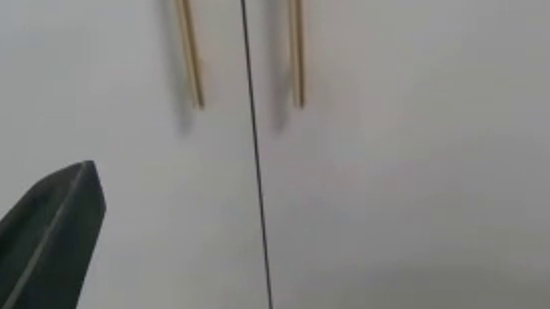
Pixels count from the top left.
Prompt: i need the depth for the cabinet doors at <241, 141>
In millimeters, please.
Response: 583 millimeters

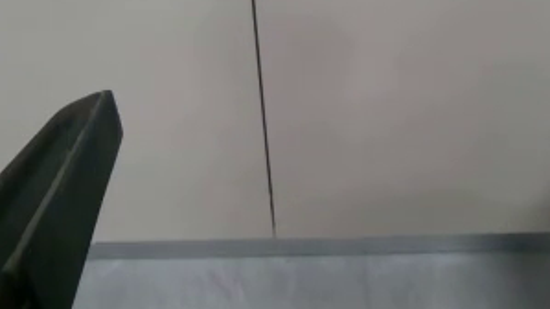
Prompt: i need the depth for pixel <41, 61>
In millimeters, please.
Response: 577 millimeters

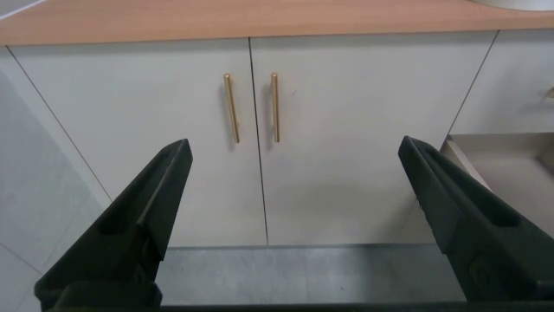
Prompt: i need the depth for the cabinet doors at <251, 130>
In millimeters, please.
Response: 577 millimeters

